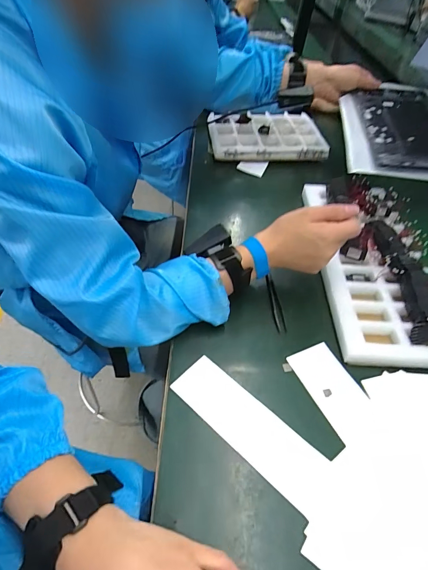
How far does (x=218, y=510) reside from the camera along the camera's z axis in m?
0.309

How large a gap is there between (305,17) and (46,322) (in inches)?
51.50

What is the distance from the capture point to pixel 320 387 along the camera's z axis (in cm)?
40.0

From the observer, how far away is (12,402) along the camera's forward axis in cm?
30.0

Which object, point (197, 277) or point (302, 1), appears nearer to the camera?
point (197, 277)

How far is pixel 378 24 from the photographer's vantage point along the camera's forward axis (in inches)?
81.04

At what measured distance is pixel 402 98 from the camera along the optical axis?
2.345 ft

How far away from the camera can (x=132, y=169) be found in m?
0.574

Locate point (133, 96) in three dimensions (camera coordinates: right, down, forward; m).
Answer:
(-0.223, -0.524, 0.939)

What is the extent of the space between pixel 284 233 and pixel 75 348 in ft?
1.400

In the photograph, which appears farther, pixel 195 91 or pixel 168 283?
pixel 195 91

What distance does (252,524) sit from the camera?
30.6 cm

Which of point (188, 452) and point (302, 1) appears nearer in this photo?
point (188, 452)

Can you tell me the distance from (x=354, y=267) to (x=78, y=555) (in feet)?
1.530

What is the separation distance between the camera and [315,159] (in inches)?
29.49

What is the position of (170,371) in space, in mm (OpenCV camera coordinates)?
(-52, 103, 402)

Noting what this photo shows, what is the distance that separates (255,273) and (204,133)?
46.2 centimetres

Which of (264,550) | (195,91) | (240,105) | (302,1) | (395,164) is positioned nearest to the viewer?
(264,550)

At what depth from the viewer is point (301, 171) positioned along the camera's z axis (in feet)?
2.473

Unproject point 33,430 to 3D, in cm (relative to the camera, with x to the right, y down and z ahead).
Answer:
(-15.7, 12.7, 29.5)

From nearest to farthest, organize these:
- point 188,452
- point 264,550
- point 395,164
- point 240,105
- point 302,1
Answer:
point 264,550 < point 188,452 < point 395,164 < point 240,105 < point 302,1

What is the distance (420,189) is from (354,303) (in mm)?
310

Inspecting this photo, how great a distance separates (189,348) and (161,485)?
15.2cm
